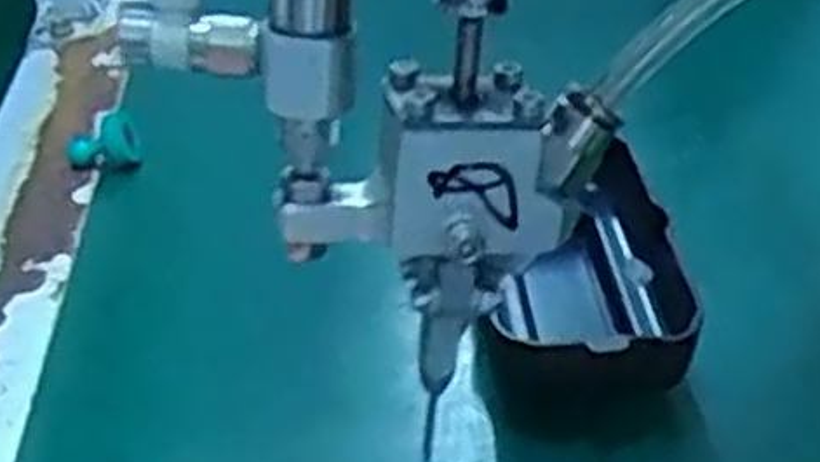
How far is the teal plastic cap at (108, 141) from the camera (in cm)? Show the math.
Opposite edges: (66, 147), (139, 147)
Actual size ≈ 2.6 cm
Apparent size = 139 - 66 = 73 px
Focal length ≈ 1240 px
Distance = focal length * actual size / apparent size = 1240 * 2.6 / 73 = 44.2 cm
